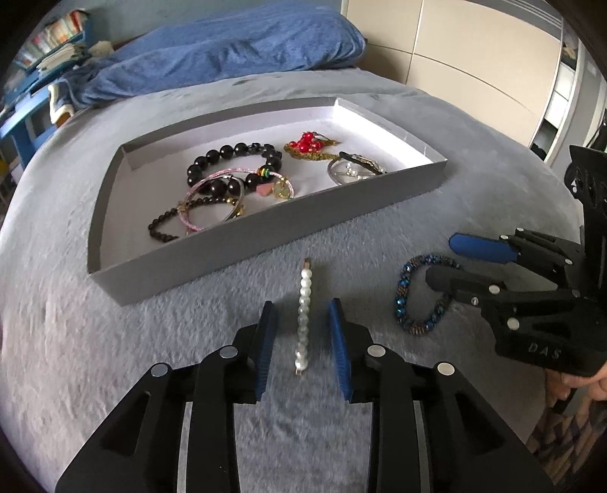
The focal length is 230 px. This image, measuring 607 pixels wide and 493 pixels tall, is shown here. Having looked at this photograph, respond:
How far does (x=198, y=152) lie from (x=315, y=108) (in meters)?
0.167

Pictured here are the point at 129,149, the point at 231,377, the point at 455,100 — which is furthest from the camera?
the point at 455,100

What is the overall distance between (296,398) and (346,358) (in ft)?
0.125

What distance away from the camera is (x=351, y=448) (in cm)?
7.6

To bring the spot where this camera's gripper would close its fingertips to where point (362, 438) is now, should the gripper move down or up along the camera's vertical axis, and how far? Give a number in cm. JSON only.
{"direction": "down", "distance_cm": 5.1}

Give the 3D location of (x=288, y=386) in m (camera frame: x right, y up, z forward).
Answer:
(-0.007, -0.063, 0.095)

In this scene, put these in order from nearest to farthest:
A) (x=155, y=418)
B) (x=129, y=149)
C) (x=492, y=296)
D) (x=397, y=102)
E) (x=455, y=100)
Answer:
(x=155, y=418) < (x=492, y=296) < (x=129, y=149) < (x=397, y=102) < (x=455, y=100)

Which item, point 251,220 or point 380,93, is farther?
point 380,93

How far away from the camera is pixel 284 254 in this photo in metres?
0.144

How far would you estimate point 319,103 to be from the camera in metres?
0.275

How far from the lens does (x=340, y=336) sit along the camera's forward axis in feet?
0.291

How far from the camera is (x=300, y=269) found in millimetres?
138

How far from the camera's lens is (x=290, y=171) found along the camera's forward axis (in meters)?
0.204

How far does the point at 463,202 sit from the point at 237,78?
783 mm

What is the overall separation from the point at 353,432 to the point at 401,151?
26.0 cm

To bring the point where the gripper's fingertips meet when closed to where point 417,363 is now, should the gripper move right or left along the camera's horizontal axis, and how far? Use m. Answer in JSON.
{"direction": "right", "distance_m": 0.060}

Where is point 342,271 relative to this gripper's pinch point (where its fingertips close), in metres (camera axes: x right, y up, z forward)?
(0.023, 0.022, 0.008)

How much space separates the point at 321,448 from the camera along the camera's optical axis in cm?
7.6

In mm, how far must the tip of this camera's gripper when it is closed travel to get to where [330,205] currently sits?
66

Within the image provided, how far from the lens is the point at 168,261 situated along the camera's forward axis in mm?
105

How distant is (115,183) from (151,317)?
0.444 feet

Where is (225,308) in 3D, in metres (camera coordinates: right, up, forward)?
(-0.042, -0.031, 0.119)

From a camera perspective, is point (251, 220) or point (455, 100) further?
point (455, 100)

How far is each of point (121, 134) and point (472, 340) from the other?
0.549 meters

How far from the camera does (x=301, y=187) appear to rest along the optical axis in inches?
7.38

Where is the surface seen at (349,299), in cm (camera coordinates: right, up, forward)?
(2.6, -2.7, 12.7)

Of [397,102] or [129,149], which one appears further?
[397,102]
